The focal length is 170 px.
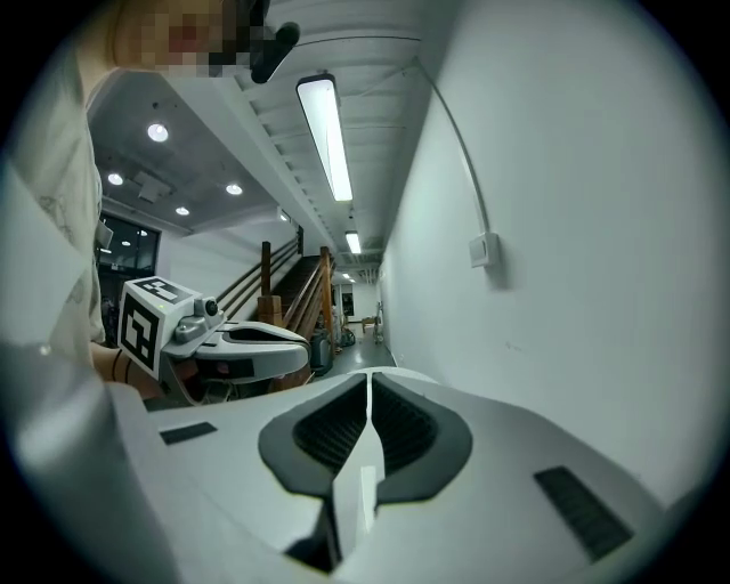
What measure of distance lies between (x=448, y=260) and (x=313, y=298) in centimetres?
240.4

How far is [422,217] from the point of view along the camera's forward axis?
40.60 inches

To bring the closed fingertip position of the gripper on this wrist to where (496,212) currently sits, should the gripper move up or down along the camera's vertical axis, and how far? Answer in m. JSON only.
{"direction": "up", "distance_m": 0.266}

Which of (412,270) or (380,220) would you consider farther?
(380,220)

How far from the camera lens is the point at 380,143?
128.1 centimetres

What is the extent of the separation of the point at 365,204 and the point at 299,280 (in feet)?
9.235

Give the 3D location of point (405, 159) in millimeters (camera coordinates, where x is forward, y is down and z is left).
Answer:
(1232, -1109, -319)

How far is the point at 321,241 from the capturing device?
3.236m

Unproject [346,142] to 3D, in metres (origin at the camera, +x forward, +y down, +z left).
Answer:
(1.253, -1.327, 0.191)

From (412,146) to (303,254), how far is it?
17.501ft

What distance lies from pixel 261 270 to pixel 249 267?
16.15 inches

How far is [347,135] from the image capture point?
117.7cm

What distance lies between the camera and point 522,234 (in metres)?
0.304

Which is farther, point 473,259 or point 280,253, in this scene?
point 280,253

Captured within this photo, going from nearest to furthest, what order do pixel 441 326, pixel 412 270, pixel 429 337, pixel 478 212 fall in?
1. pixel 478 212
2. pixel 441 326
3. pixel 429 337
4. pixel 412 270

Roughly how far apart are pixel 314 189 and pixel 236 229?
2.090 meters

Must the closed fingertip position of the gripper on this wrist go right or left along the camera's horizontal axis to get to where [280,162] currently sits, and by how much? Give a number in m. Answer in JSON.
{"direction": "left", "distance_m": 0.806}

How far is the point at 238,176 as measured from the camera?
2339 millimetres

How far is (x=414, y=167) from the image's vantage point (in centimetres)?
103.9

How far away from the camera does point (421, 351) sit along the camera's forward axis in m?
1.275

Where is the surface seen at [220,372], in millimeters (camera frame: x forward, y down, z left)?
(129, 80, 143)

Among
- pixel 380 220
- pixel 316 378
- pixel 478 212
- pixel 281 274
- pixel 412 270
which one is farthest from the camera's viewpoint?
pixel 281 274

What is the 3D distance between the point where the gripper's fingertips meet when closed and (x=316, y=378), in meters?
2.964

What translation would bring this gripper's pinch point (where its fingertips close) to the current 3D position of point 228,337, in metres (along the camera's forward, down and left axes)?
(0.048, -0.003, 0.143)

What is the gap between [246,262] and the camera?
3090 millimetres

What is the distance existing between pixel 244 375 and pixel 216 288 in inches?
124.53

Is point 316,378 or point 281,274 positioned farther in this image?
point 281,274
